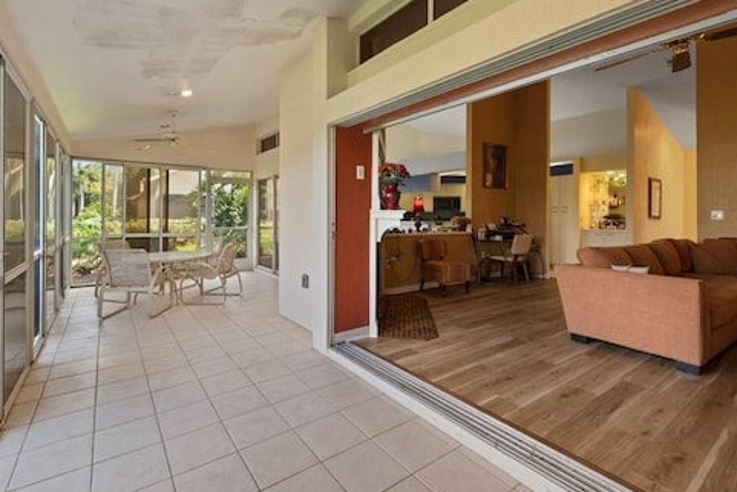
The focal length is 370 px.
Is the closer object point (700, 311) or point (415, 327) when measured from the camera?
point (700, 311)

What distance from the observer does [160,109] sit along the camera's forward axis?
181 inches

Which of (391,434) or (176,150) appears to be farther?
(176,150)

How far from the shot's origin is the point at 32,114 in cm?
262

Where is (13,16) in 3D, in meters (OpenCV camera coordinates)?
(-2.24, -1.45, 2.01)

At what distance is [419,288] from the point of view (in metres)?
5.71

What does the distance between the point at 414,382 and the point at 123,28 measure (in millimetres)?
3290

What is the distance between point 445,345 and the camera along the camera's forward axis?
3.39 meters

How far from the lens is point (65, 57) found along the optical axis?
8.84 ft

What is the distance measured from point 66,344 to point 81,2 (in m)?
2.93

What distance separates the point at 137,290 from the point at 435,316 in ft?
11.4

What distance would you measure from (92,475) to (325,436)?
1118 millimetres

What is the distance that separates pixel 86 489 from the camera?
1.63 m

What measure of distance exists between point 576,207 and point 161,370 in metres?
8.22

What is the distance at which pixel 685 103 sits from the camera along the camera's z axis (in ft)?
23.8

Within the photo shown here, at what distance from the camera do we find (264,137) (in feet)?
23.6

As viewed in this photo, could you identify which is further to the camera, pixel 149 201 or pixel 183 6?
pixel 149 201

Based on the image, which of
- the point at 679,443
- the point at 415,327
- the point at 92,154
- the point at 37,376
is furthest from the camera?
the point at 92,154

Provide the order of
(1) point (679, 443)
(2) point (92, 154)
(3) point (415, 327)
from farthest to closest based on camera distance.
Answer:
(2) point (92, 154) → (3) point (415, 327) → (1) point (679, 443)

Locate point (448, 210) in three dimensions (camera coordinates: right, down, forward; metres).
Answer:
(2.17, -1.05, 10.47)

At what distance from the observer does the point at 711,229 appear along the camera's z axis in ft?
17.1

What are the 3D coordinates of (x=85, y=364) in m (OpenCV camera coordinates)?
(-2.32, 0.95, 2.90)

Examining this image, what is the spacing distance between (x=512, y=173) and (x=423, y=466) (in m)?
6.40
